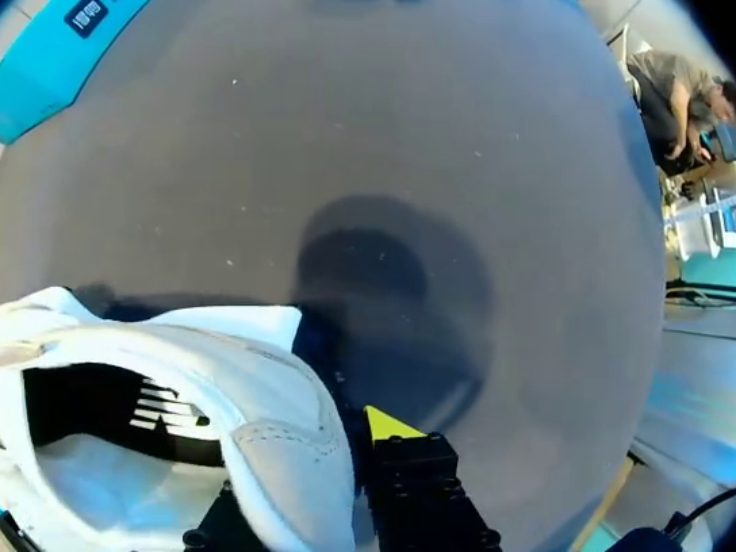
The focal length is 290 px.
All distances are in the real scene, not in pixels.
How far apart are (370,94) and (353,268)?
111 mm

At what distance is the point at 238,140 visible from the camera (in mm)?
147

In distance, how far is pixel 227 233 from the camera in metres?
0.143

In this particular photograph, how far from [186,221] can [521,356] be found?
0.703ft

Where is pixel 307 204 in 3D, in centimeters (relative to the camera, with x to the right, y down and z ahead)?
(-3.1, -3.8, 14.7)

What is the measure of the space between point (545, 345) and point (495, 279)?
0.185ft

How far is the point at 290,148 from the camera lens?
0.148 metres

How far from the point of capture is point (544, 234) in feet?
0.507

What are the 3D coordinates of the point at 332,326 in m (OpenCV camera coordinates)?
(-0.018, 0.026, 0.144)

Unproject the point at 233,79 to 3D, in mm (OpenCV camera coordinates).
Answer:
(-89, -142, 150)

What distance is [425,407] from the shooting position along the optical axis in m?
0.144

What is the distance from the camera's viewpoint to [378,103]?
0.154 m

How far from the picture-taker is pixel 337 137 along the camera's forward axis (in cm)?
15.0

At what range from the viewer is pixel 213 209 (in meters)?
0.143

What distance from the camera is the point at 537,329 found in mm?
151

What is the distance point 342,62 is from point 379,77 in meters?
0.028

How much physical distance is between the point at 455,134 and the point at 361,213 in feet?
0.260

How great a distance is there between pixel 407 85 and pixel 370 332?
0.156 m
